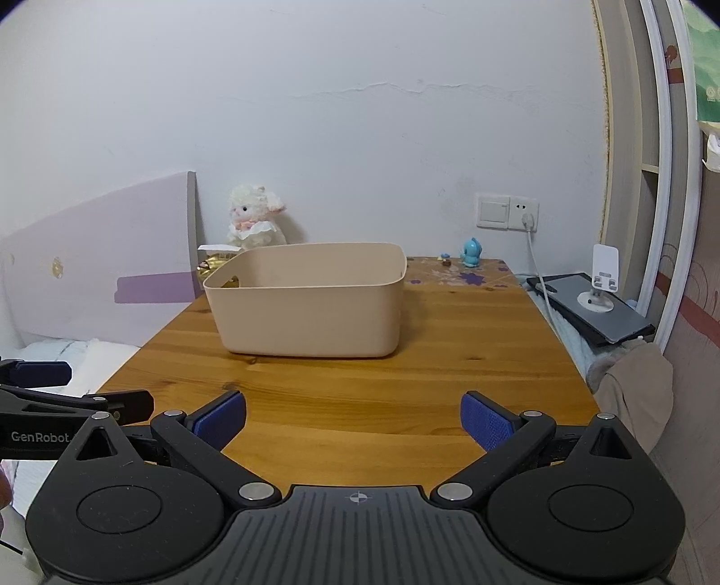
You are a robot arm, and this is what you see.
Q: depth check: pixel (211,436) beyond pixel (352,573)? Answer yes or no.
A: yes
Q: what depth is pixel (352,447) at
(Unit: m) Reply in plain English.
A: Looks like 0.332 m.
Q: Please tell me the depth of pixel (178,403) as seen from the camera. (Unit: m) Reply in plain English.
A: Estimated at 0.396 m.
